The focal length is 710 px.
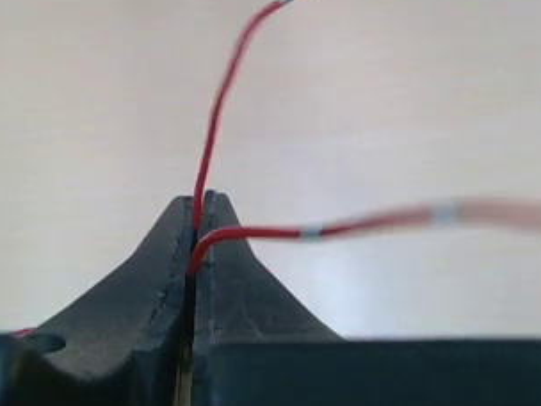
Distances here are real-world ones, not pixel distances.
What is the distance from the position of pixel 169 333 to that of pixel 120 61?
0.342 metres

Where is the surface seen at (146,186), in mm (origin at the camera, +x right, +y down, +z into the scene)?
(-63, -9, 354)

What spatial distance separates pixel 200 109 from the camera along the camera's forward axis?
378 millimetres

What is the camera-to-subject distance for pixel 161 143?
0.367 m

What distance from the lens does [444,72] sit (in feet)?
1.262

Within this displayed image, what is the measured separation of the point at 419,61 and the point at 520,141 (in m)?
0.071

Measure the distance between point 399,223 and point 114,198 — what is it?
13.9cm

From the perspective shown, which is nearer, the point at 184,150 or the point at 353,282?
the point at 353,282

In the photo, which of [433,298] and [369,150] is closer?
[433,298]

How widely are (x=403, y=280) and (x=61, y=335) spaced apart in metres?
0.259

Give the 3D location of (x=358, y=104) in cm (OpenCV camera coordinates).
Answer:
(4.7, -5.3, 37.5)

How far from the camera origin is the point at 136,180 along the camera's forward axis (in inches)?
13.98

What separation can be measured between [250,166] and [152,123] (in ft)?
0.200

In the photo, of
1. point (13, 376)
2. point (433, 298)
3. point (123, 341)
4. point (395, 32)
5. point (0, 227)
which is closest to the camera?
point (13, 376)

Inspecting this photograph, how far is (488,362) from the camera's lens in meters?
0.035

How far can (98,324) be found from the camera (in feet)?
0.266

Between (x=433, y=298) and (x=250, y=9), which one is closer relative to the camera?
(x=433, y=298)

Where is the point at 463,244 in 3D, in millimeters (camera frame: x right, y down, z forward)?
(87, 18, 330)

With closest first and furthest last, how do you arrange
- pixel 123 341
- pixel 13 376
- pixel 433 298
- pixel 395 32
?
1. pixel 13 376
2. pixel 123 341
3. pixel 433 298
4. pixel 395 32

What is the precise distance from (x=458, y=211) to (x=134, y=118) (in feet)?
0.569

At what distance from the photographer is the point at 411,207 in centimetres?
34.1

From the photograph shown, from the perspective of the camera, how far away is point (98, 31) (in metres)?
0.414

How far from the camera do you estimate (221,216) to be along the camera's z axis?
0.419 feet
